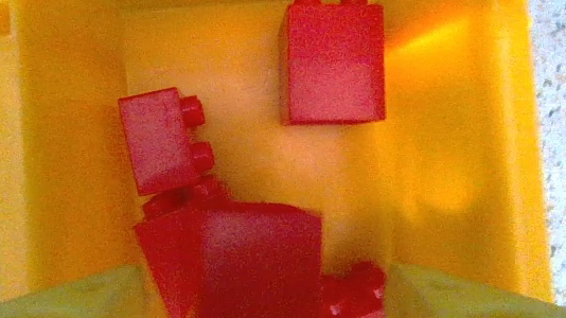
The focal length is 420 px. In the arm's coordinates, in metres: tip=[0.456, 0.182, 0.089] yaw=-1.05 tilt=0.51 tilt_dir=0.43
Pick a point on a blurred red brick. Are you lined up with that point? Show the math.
Blurred red brick: pixel (257, 286)
Where the gripper would land: (263, 283)
Error right in the picture ≈ -0.001 m
Error up in the picture ≈ 0.000 m
Picture right, in the arm's axes = (cos(yaw), sin(yaw)) = (cos(-1.05), sin(-1.05)) = (0.498, -0.867)
Picture up, in the arm's axes = (-sin(yaw), cos(yaw)) = (0.867, 0.498)
Move = error right × picture right + error up × picture up = -0.001 × (0.498, -0.867) + 0.000 × (0.867, 0.498) = (0.000, 0.001) m
Target = tip + move = (0.456, 0.182) + (0.000, 0.001) = (0.456, 0.183) m
Length of the move = √(0.000² + 0.001²) = 0.001 m
Lined up (within 0.02 m)? 0.001 < 0.02, so yes
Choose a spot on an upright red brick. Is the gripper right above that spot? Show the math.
Upright red brick: pixel (334, 64)
Where the gripper would land: (263, 283)
Error right in the picture ≈ 0.024 m
Error up in the picture ≈ 0.059 m
Picture right, in the arm's axes = (cos(yaw), sin(yaw)) = (cos(-1.05), sin(-1.05)) = (0.498, -0.867)
Picture up, in the arm's axes = (-sin(yaw), cos(yaw)) = (0.867, 0.498)
Move = error right × picture right + error up × picture up = 0.024 × (0.498, -0.867) + 0.059 × (0.867, 0.498) = (0.063, 0.009) m
Target = tip + move = (0.456, 0.182) + (0.063, 0.009) = (0.519, 0.191) m
Length of the move = √(0.063² + 0.009²) = 0.064 m
Lined up (within 0.02 m)? 0.064 ≥ 0.02, so no
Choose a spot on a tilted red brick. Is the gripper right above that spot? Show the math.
Tilted red brick: pixel (160, 139)
Where the gripper would land: (263, 283)
Error right in the picture ≈ -0.031 m
Error up in the picture ≈ 0.035 m
Picture right, in the arm's axes = (cos(yaw), sin(yaw)) = (cos(-1.05), sin(-1.05)) = (0.498, -0.867)
Picture up, in the arm's axes = (-sin(yaw), cos(yaw)) = (0.867, 0.498)
Move = error right × picture right + error up × picture up = -0.031 × (0.498, -0.867) + 0.035 × (0.867, 0.498) = (0.015, 0.044) m
Target = tip + move = (0.456, 0.182) + (0.015, 0.044) = (0.471, 0.226) m
Length of the move = √(0.015² + 0.044²) = 0.046 m
Lined up (within 0.02 m)? 0.046 ≥ 0.02, so no
